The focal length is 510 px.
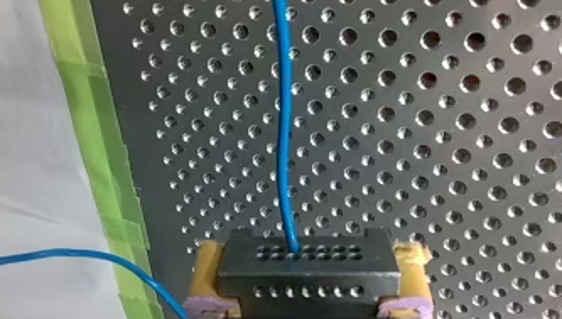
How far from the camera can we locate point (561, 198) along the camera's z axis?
0.835 feet

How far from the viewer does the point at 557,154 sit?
0.244 metres

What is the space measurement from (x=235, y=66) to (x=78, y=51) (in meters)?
0.111

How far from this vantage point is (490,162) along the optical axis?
26.0 centimetres

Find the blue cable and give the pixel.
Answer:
[284, 139]

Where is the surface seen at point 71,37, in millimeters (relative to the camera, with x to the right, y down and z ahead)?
(-130, -75, 330)

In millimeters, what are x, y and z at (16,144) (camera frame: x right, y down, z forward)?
(-211, -12, 419)

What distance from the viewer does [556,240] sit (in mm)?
267

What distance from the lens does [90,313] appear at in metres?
0.506

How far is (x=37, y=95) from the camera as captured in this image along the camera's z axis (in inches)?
14.75

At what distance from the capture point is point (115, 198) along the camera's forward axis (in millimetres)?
394

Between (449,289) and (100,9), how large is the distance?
272 millimetres

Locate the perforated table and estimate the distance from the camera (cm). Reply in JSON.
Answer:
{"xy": [493, 139], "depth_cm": 25.3}

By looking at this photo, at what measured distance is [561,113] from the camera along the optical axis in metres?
0.235

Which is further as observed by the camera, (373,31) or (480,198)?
(480,198)

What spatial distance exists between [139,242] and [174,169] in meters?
0.093

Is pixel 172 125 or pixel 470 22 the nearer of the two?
pixel 470 22

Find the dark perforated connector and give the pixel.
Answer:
(341, 274)

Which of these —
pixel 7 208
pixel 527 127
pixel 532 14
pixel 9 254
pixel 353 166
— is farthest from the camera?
pixel 9 254

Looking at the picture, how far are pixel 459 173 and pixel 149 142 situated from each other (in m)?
0.202

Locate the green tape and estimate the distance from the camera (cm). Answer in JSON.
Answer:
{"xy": [95, 139], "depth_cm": 36.9}
